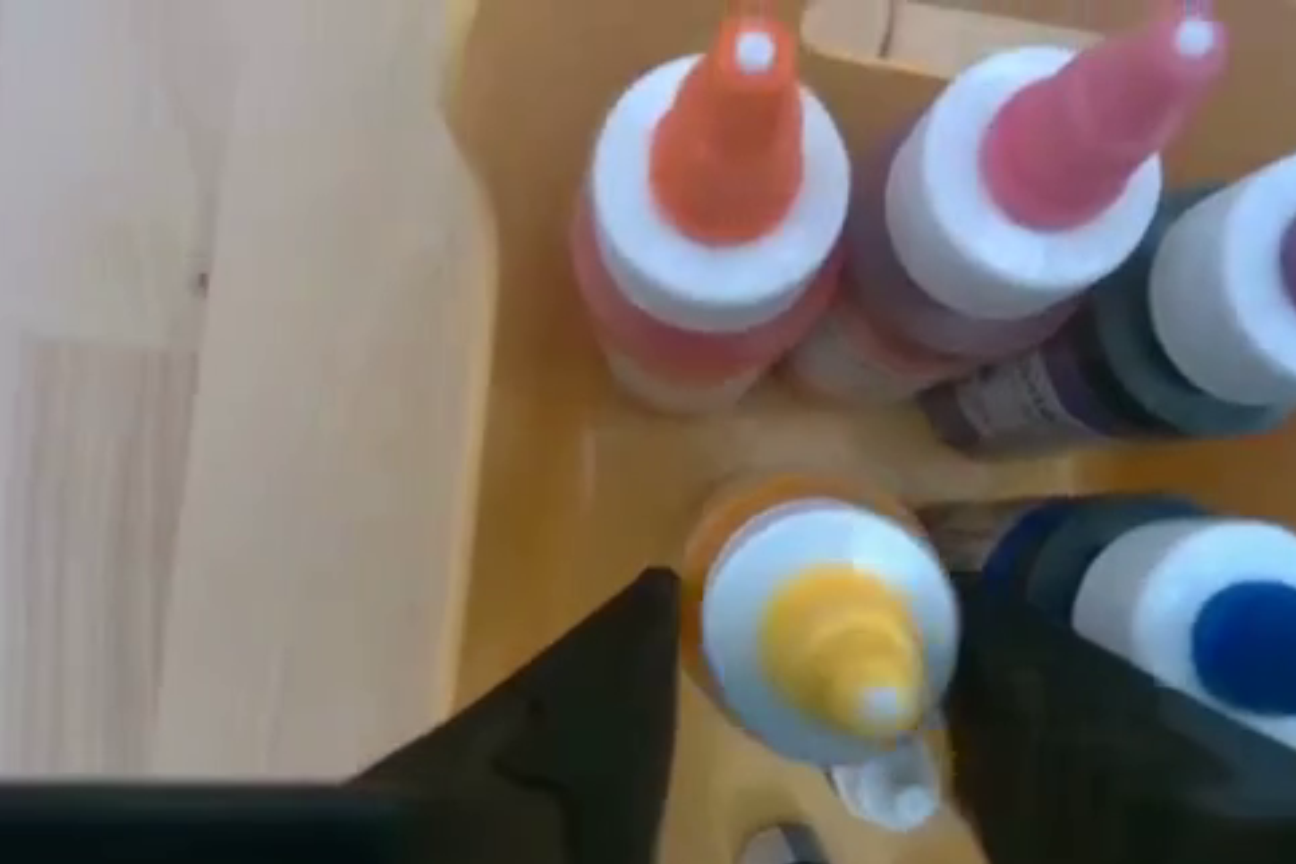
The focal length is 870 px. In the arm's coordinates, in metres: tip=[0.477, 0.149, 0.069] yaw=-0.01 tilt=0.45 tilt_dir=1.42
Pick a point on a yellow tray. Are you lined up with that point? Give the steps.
Yellow tray: at (597, 470)
Where the gripper would land: (808, 630)
Error right in the image: about -0.032 m
Error up in the image: about 0.026 m
Image right, in the arm's axes = (cos(yaw), sin(yaw)) = (cos(-0.01), sin(-0.01)) = (1.000, -0.010)
Image up, in the arm's axes = (-sin(yaw), cos(yaw)) = (0.010, 1.000)
Move = error right * image right + error up * image up = -0.032 * (1.000, -0.010) + 0.026 * (0.010, 1.000) = (-0.032, 0.026) m
Goal = tip + move = (0.477, 0.149) + (-0.032, 0.026) = (0.445, 0.175) m
Length of the move = sqrt((-0.032)^2 + 0.026^2) = 0.041 m
Lined up (within 0.02 m)? 0.041 >= 0.02, so no
